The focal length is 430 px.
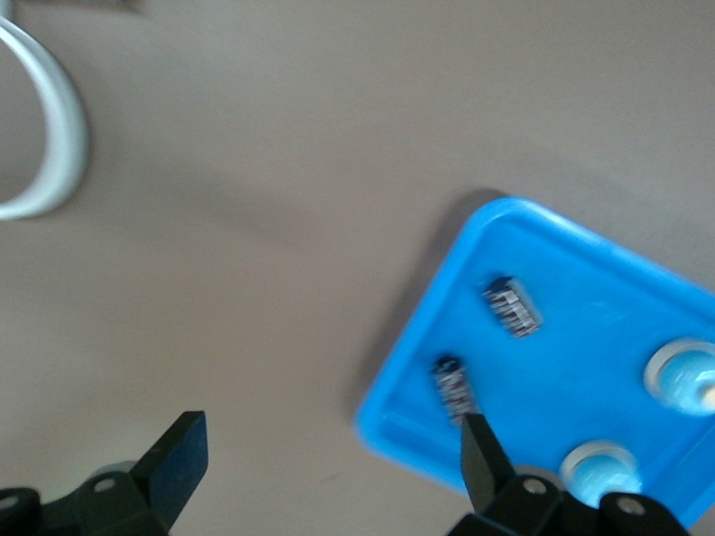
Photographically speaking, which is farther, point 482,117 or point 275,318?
point 275,318

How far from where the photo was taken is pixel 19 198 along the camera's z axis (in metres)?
0.361

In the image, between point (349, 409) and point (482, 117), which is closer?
point (482, 117)

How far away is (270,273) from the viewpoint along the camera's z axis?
39.0cm

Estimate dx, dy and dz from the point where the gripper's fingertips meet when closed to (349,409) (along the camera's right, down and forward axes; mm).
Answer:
(-1, 72, 262)

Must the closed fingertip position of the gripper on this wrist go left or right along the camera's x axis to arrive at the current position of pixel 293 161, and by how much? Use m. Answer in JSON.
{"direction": "left", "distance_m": 0.046}

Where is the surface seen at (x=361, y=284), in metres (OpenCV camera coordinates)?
(0.000, 0.010, 0.387)

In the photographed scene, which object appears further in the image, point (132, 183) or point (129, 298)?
point (129, 298)

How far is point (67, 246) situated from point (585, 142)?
0.458 m

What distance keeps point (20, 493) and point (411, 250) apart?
309mm

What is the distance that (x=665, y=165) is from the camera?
34.0 cm

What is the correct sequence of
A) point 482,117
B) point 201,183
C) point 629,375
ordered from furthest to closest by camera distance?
point 629,375
point 201,183
point 482,117

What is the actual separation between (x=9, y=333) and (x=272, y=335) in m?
0.266

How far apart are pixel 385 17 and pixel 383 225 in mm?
158

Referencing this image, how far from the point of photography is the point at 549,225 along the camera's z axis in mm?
332

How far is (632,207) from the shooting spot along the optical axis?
0.351m

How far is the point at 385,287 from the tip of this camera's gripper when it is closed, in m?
0.230

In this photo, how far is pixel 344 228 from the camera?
1.223 ft

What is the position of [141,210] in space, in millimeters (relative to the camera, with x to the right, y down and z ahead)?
(-194, -55, 380)

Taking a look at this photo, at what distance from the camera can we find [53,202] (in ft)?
1.244

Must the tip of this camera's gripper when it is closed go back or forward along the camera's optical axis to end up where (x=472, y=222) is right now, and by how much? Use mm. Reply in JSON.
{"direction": "forward", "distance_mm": 167}

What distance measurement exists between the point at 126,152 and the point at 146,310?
0.145 metres

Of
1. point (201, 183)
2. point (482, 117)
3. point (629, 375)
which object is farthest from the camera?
point (629, 375)

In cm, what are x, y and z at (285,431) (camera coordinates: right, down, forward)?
(-7.7, 16.1, 43.9)

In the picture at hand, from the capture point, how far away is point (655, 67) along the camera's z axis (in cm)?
32.1

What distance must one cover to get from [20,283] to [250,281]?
8.87 inches

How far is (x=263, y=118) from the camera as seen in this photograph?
1.151 feet
